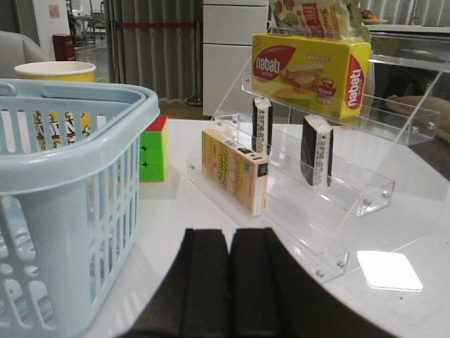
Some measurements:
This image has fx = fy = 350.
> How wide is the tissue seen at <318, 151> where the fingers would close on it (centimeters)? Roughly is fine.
4
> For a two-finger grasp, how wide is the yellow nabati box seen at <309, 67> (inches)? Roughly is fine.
4
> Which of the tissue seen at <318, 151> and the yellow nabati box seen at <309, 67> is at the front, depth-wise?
tissue
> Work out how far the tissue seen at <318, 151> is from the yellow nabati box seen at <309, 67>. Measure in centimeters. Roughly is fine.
13
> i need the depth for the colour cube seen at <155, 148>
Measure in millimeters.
554
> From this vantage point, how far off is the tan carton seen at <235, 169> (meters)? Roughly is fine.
0.49
